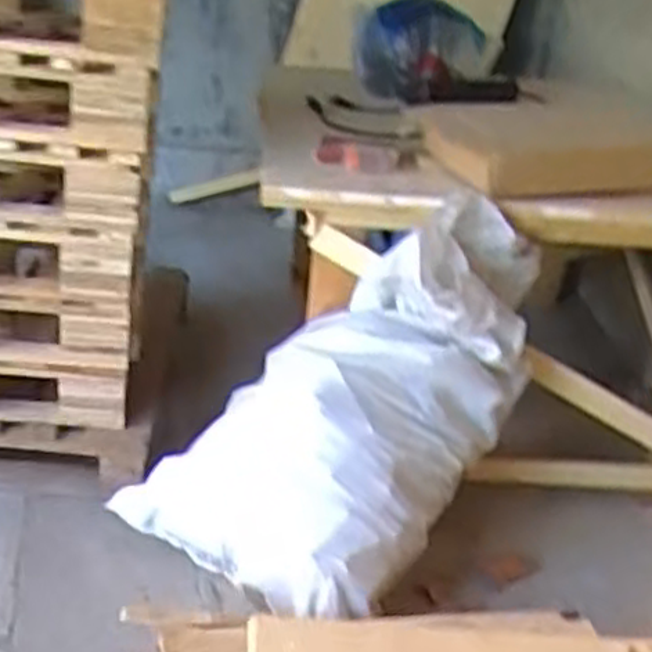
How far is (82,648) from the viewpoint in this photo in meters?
1.400

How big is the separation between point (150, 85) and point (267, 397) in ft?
2.139

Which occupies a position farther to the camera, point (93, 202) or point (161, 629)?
point (93, 202)

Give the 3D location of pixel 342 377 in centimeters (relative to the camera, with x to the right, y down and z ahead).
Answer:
(2.6, 8.3, 154.5)

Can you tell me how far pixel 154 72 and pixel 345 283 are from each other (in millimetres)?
532

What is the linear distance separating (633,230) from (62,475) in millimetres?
1161

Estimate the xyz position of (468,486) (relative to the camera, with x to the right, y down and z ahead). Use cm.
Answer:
(28.6, 32.4, 192.7)

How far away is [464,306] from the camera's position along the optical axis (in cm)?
159.8

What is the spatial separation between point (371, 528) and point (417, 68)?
175.3 cm

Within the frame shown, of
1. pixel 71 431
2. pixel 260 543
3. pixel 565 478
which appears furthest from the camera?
pixel 565 478

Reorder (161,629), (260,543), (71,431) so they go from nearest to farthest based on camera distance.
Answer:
(161,629)
(260,543)
(71,431)

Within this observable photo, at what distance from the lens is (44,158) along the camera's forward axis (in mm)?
1782

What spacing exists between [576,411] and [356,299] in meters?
0.549

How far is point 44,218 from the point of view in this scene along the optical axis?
166.0 centimetres

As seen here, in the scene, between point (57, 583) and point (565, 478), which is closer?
point (57, 583)

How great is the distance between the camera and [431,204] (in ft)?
5.634

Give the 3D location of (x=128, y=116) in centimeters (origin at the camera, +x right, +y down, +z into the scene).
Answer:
(-36.4, -38.4, 175.0)

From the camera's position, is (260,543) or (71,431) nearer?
(260,543)

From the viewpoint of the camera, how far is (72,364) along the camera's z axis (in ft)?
5.831

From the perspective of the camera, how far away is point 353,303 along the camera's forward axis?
1768 mm

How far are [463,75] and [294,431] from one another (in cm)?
169.0

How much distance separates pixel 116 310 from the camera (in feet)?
5.802

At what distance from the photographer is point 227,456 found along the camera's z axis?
154.5 centimetres
